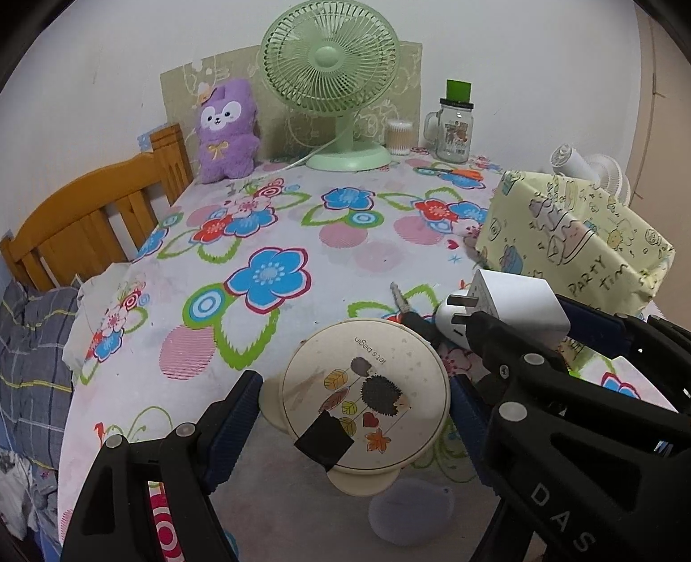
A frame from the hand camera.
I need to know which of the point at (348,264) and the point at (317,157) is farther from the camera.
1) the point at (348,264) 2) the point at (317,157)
2) the point at (317,157)

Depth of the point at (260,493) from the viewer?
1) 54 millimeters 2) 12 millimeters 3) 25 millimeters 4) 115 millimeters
4) 115 millimeters

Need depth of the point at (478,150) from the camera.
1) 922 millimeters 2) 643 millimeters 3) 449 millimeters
2) 643 millimeters

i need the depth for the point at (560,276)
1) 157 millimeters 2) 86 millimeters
1) 157 millimeters

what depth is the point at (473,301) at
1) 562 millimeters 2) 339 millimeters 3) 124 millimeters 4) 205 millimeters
3) 124 millimeters

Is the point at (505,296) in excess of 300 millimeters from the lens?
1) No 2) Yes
1) No

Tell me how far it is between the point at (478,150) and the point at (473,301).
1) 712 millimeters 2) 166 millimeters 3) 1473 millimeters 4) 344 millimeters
1) 712 millimeters

